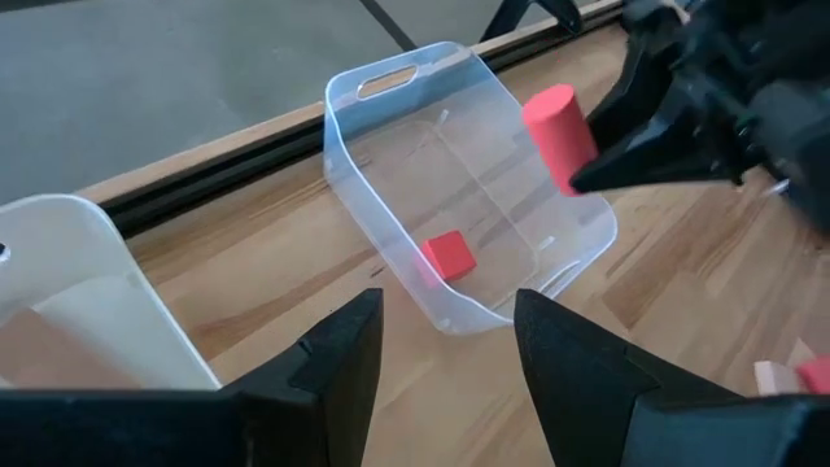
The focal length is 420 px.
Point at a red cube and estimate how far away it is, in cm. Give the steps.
Position in the image: (446, 254)
Edge pixels: (439, 236), (460, 278)
Size in pixels = √((460 − 439)² + (278 − 236)²) = 47 px
Real size ≈ 3.3 cm
Distance = focal length × real size / size in pixels = 420 × 3.3 / 47 = 29.5 cm
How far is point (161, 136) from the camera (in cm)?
126.0
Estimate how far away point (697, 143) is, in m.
0.223
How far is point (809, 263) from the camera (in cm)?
49.7
